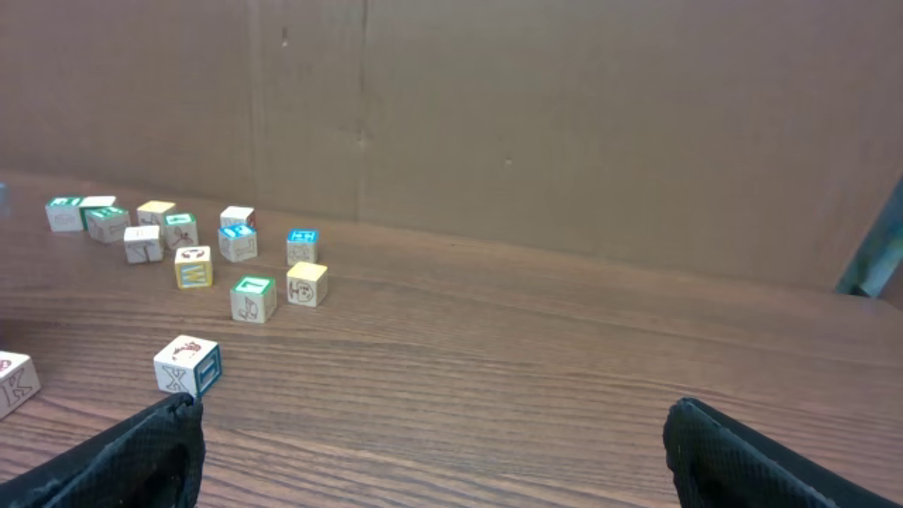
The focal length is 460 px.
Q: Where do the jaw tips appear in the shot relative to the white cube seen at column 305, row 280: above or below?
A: Below.
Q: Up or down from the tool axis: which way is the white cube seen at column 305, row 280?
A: Down.
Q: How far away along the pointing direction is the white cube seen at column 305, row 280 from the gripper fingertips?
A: 31.2 centimetres.
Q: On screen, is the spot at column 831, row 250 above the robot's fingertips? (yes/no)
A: Yes.
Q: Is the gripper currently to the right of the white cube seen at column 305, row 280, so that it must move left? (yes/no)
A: Yes.
